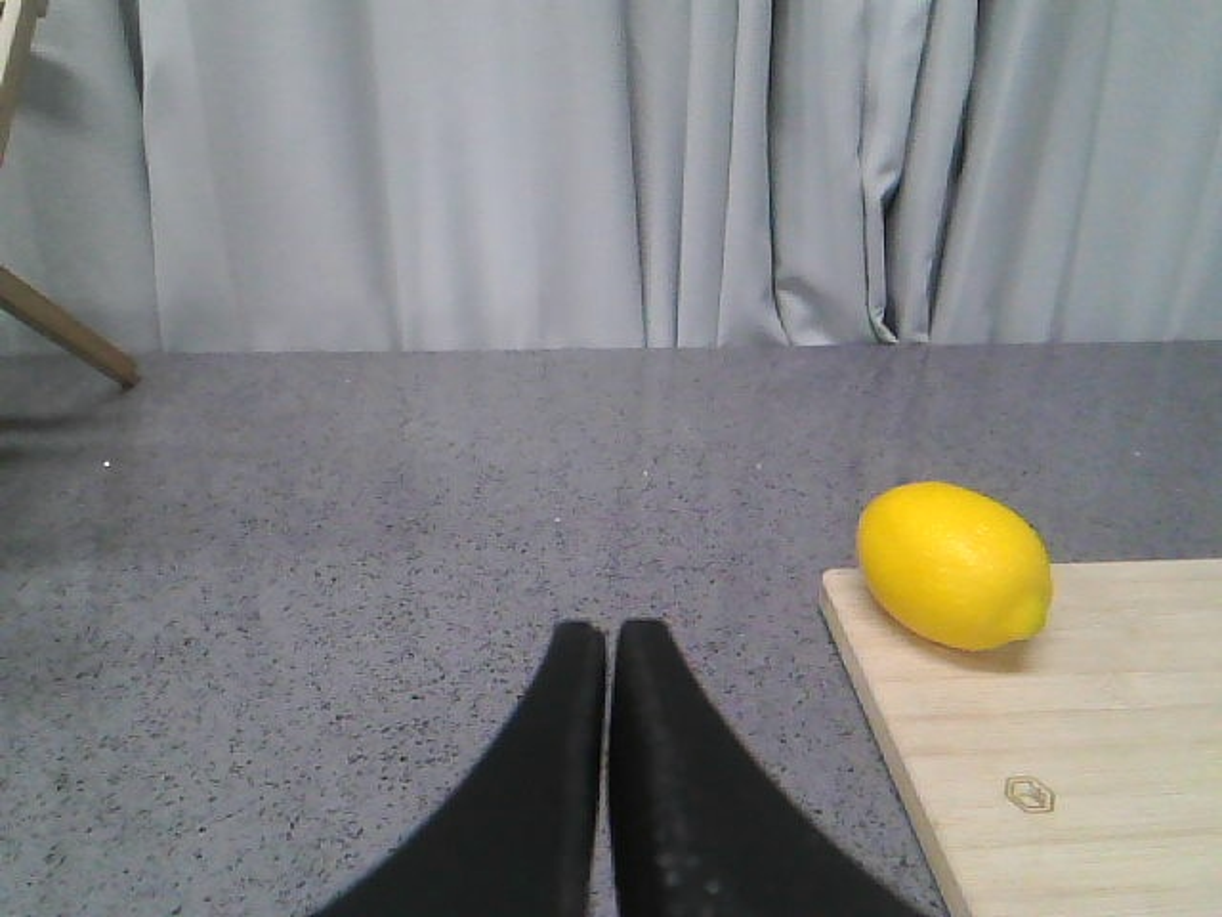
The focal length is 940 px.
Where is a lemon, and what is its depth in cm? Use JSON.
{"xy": [953, 564], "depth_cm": 38.9}
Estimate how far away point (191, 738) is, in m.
0.392
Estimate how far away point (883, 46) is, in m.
0.659
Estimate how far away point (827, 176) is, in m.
0.704
